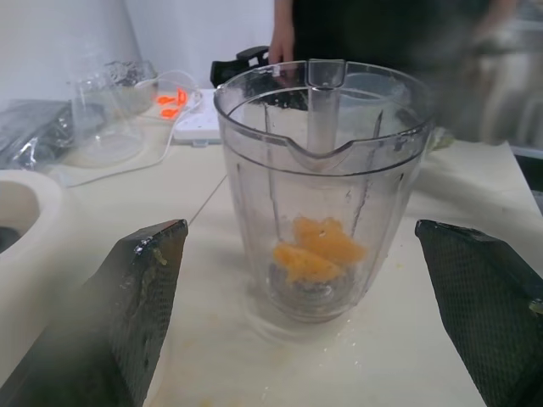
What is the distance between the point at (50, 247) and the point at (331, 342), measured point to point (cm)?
Measured point to point, the point at (50, 247) and the point at (331, 342) are 19.8 cm apart.
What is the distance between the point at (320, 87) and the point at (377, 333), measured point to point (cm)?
Measured point to point, the point at (320, 87) and the point at (377, 333) are 19.2 cm apart.
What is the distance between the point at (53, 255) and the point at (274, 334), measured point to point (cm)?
Measured point to point, the point at (53, 255) and the point at (274, 334) are 16.8 cm apart.
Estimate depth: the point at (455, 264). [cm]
The distance from the camera to the point at (455, 264) is 8.0 cm.
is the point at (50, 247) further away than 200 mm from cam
No
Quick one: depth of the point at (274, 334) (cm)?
The camera sees the point at (274, 334) at a depth of 26.0 cm.
